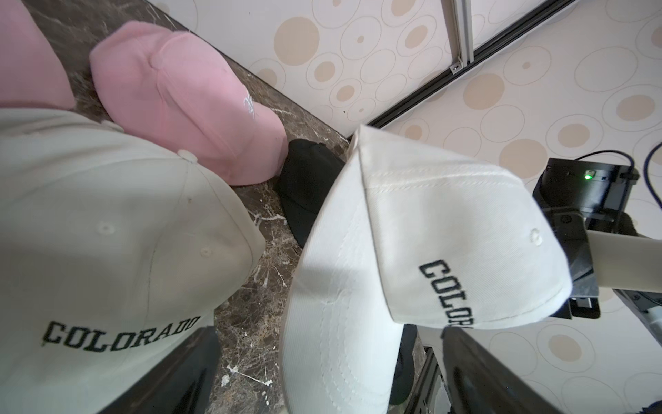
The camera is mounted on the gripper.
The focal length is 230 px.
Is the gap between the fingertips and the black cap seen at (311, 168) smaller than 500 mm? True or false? True.
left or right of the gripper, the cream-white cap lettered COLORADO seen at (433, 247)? Right.
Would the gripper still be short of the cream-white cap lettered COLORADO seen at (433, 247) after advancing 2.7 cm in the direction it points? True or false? True.
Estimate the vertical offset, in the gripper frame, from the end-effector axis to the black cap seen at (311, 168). Down: 44 mm.
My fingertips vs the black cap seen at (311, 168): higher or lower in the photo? Lower.
